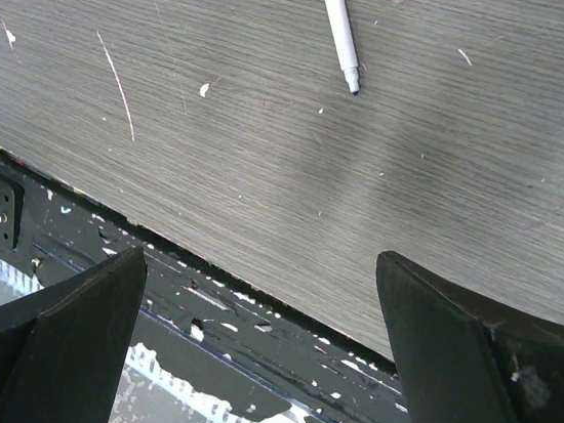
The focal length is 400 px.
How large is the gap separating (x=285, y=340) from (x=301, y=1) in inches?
8.49

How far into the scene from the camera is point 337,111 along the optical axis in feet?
0.747

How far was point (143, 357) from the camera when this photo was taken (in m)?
0.346

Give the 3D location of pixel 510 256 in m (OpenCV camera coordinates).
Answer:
(0.118, 0.023, 0.213)

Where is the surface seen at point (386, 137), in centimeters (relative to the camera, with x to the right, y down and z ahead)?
(5.7, -4.0, 22.1)

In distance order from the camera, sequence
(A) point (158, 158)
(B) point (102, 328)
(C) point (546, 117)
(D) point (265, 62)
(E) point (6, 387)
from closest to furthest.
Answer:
(E) point (6, 387) < (B) point (102, 328) < (C) point (546, 117) < (D) point (265, 62) < (A) point (158, 158)

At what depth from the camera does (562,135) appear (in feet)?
0.625

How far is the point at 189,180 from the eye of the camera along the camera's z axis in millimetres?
281

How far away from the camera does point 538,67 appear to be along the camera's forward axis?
0.613ft

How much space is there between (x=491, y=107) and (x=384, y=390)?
183mm

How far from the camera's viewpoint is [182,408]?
13.48 inches

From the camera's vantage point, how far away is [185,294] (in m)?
0.309

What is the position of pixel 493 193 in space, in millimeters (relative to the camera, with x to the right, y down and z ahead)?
(107, -9, 208)

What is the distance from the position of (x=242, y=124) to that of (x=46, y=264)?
249 millimetres

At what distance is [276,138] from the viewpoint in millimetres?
247

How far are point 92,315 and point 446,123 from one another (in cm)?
18.4

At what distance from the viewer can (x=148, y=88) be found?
0.274m

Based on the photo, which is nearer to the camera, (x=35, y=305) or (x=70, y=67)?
(x=35, y=305)

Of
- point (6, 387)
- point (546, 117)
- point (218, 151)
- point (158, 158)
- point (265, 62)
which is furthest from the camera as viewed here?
point (158, 158)

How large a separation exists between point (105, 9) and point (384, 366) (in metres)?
0.304

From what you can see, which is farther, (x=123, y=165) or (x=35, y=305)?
(x=123, y=165)

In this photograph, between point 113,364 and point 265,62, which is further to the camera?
point 265,62

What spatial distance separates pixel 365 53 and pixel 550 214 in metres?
0.122
